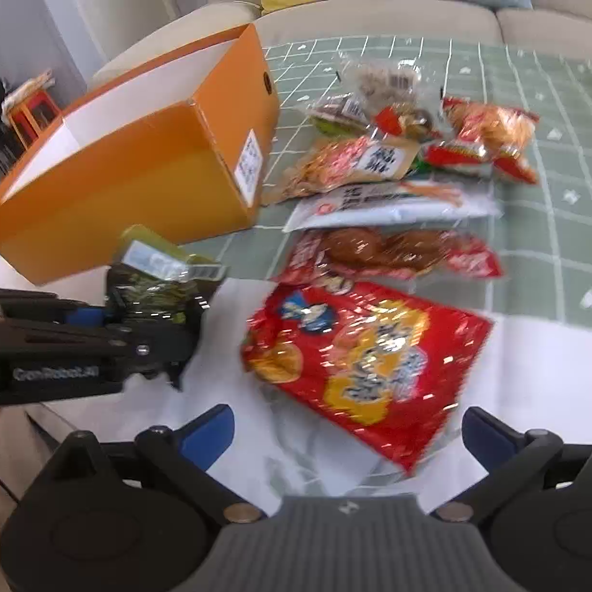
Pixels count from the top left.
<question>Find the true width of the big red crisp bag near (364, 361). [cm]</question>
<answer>7.6 centimeters</answer>
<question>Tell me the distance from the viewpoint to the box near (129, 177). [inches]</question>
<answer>8.5 inches</answer>
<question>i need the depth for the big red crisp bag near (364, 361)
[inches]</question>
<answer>6.8 inches</answer>
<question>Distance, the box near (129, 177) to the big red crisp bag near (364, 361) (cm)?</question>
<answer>21.8 centimeters</answer>
